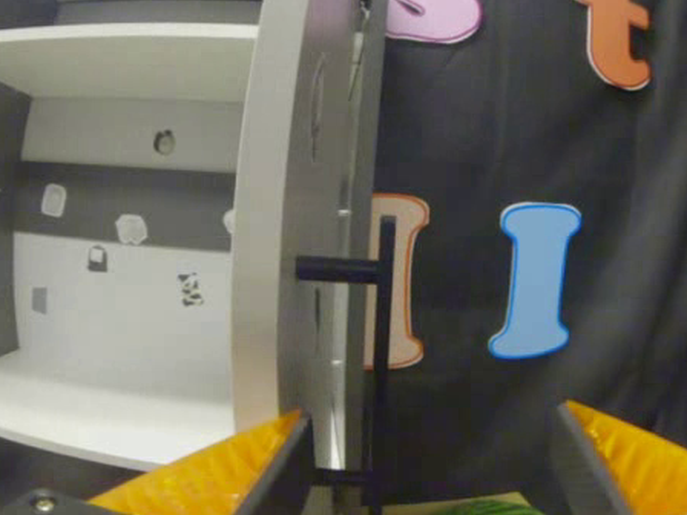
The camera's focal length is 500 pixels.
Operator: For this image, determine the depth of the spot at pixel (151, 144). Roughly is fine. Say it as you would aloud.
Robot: Six hundred thirty-eight millimetres
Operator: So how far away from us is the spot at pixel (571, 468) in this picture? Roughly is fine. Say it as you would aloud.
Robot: One hundred nineteen millimetres
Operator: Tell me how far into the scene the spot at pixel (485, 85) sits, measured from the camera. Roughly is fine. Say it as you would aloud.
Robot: Seven hundred forty-six millimetres
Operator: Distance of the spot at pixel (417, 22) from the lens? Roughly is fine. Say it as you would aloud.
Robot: Seven hundred thirteen millimetres
